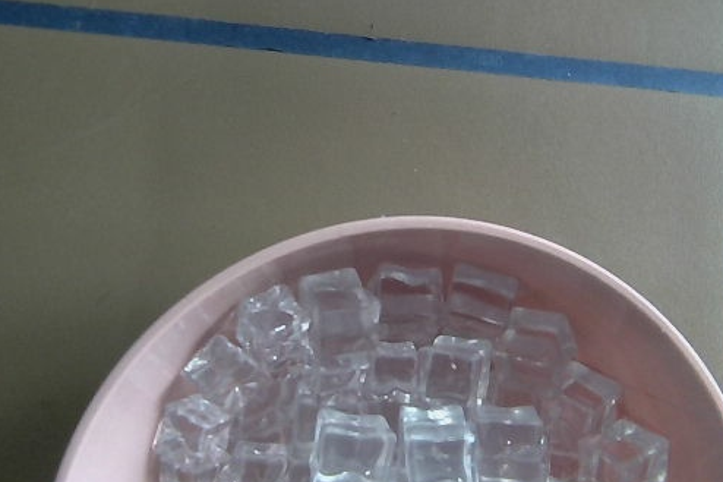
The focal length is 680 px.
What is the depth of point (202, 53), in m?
0.277
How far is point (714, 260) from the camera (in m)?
0.296
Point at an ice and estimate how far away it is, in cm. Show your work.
Location: (622, 462)
Endpoints: (580, 468), (666, 468)
Span in the image = 666 - 580 = 86 px
Real span ~ 2.8 cm
Distance = focal length * real span / span in the image = 680 * 2.8 / 86 = 22.1 cm
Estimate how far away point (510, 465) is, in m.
0.231
